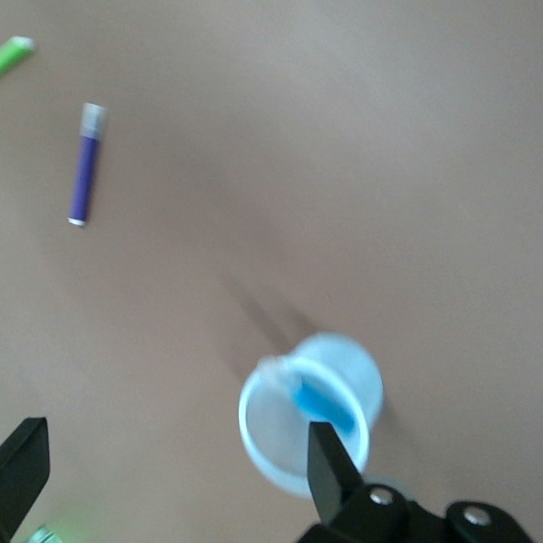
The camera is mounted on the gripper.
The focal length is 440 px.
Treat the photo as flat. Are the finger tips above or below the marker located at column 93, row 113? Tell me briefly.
The finger tips appear below the marker located at column 93, row 113 in the photo.

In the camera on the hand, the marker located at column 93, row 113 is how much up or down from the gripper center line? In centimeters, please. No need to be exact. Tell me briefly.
You need 19 centimetres up.

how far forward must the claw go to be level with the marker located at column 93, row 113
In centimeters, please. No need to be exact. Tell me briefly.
Looks like 34 centimetres.

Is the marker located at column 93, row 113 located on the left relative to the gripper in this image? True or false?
true

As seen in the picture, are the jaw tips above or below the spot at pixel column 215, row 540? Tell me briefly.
In the picture, the jaw tips are above the spot at pixel column 215, row 540.

